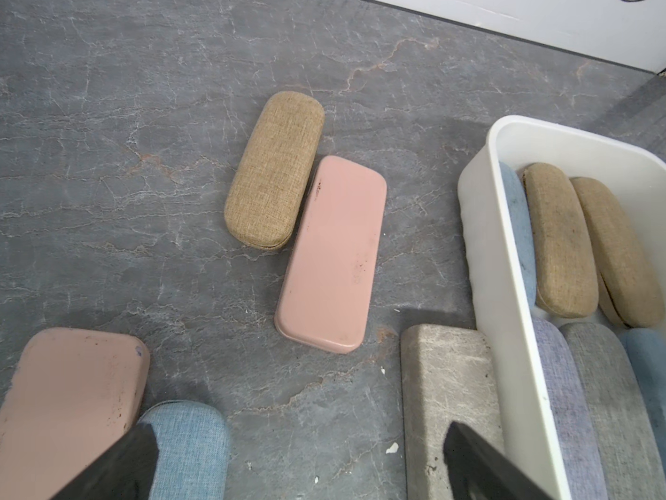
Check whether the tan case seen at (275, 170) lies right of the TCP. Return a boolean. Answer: False
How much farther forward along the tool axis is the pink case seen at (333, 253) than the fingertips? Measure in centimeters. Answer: Approximately 17.0 centimeters.
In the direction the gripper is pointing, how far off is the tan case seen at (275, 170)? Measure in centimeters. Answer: Approximately 21.0 centimeters.
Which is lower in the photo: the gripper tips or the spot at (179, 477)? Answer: The spot at (179, 477).
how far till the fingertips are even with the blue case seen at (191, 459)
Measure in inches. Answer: Approximately 2.1 inches.
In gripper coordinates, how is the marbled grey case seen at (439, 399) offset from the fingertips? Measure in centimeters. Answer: 10.2 centimeters to the right, 10.7 centimeters down, 10.2 centimeters forward.
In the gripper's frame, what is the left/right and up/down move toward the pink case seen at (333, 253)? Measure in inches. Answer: 1.0 inches to the right, 1.1 inches down.
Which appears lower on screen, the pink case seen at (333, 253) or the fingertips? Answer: The fingertips.
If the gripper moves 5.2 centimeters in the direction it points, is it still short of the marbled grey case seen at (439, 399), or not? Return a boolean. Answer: True
